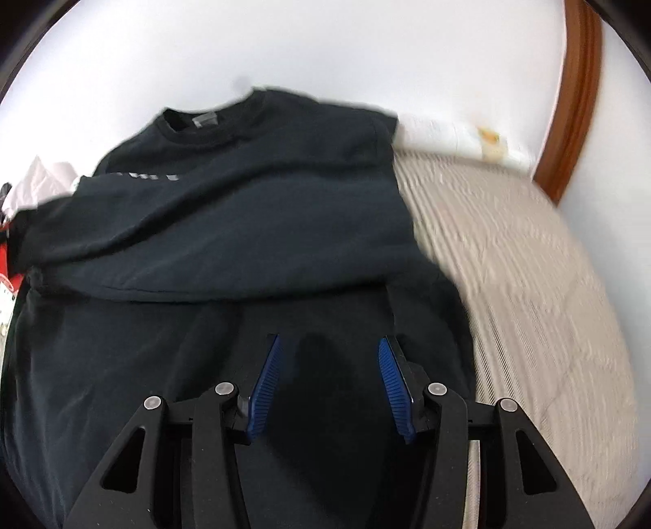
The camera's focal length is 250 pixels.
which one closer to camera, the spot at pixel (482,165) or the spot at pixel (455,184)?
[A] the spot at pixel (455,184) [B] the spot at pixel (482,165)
A
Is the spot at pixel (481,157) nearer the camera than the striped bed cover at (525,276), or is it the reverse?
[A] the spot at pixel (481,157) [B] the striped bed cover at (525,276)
B
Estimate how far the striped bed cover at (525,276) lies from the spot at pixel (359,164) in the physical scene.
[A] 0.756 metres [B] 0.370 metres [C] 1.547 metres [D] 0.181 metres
D
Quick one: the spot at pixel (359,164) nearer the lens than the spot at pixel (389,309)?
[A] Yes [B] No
B
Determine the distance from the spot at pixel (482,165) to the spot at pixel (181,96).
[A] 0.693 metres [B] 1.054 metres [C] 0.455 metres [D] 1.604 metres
C
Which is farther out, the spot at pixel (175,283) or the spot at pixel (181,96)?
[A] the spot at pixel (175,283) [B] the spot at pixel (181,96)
B
